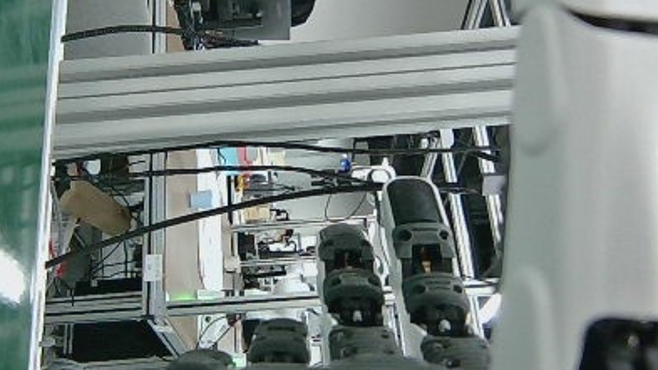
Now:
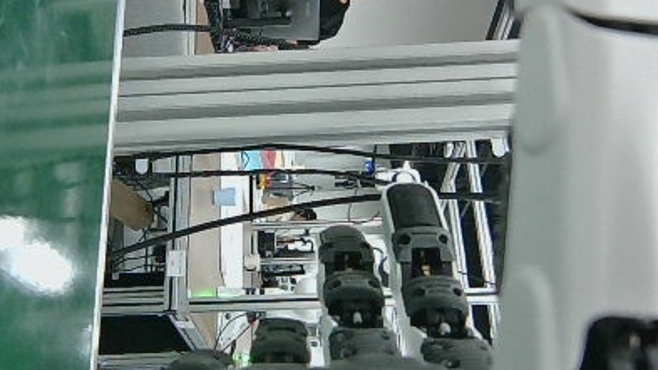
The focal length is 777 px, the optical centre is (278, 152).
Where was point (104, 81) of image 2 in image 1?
[37, 80]
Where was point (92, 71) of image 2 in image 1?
[22, 70]
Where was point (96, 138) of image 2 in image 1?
[29, 137]
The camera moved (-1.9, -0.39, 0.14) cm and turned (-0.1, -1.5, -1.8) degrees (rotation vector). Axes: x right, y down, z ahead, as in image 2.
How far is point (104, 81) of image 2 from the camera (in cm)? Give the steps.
Match in image 1: (37, 80)
Lens distortion: small
With the camera's turn undone = (37, 80) rotated by (0.1, 1.5, 1.8) degrees = (61, 72)
Parallax in x = 61 - 104 = -43 px
Pixels from centre = 61 - 278 = -217 px
Depth = (focal length * move right - pixels from centre * move ahead) / parallax = (777 * (-1.9) - (-217) * 0.14) / (-43) = (-1476.3 - (-30.38)) / (-43) = -1445.92 / (-43) = 33.6 cm
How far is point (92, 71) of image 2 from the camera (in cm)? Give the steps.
Match in image 1: (22, 70)
Lens distortion: small
With the camera's turn undone = (22, 70) rotated by (0.1, 1.5, 1.8) degrees = (47, 62)
Parallax in x = 47 - 92 = -45 px
Pixels from centre = 47 - 278 = -231 px
Depth = (focal length * move right - pixels from centre * move ahead) / parallax = (777 * (-1.9) - (-231) * 0.14) / (-45) = (-1476.3 - (-32.34)) / (-45) = -1443.96 / (-45) = 32.1 cm
